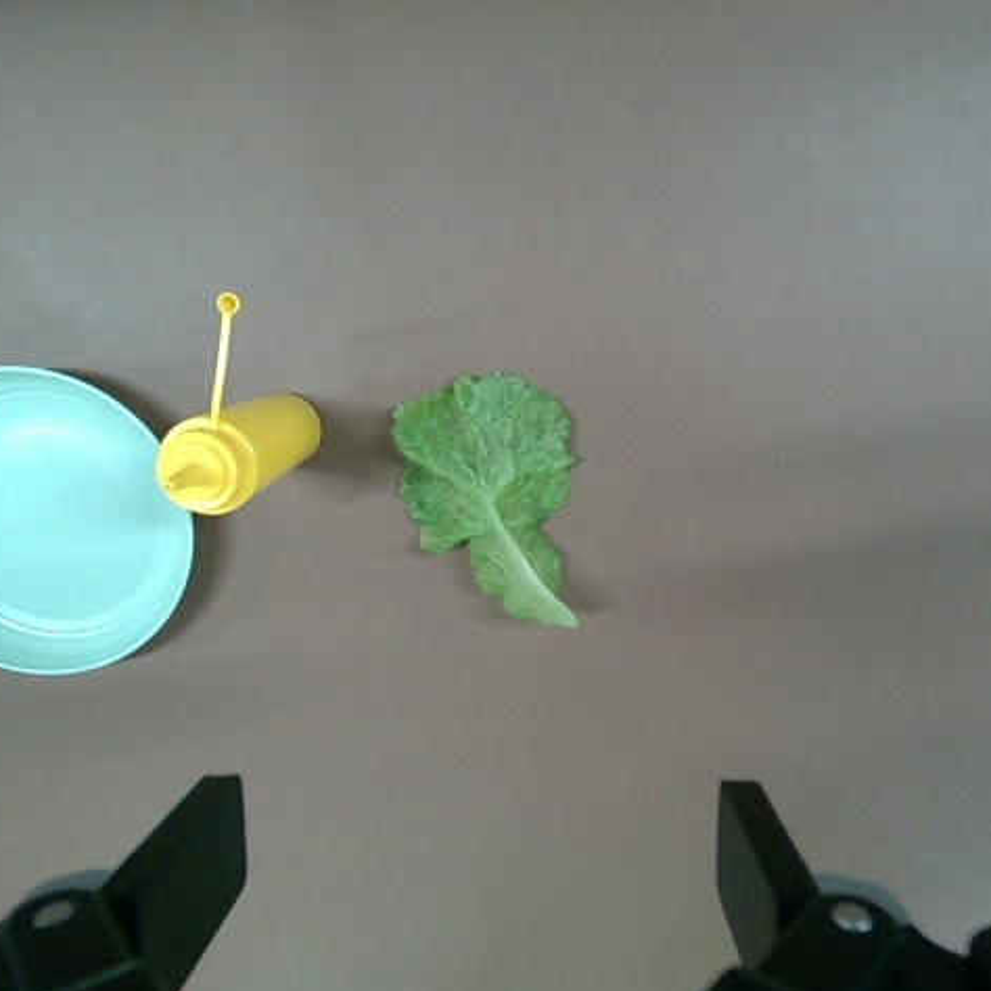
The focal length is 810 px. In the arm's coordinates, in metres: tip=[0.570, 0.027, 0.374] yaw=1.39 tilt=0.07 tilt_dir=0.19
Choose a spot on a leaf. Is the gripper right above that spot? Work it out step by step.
Leaf: pixel (484, 440)
Going straight down, the gripper lands at: (505, 498)
Error right in the image ≈ -0.014 m
Error up in the image ≈ 0.036 m
Image right, in the arm's axes = (cos(yaw), sin(yaw)) = (cos(1.39), sin(1.39)) = (0.180, 0.984)
Image up, in the arm's axes = (-sin(yaw), cos(yaw)) = (-0.984, 0.180)
Move = error right * image right + error up * image up = -0.014 * (0.180, 0.984) + 0.036 * (-0.984, 0.180) = (-0.038, -0.007) m
Target = tip + move = (0.570, 0.027) + (-0.038, -0.007) = (0.532, 0.020) m
Length of the move = sqrt((-0.038)^2 + (-0.007)^2) = 0.039 m
Lined up (within 0.02 m)? 0.039 >= 0.02, so no
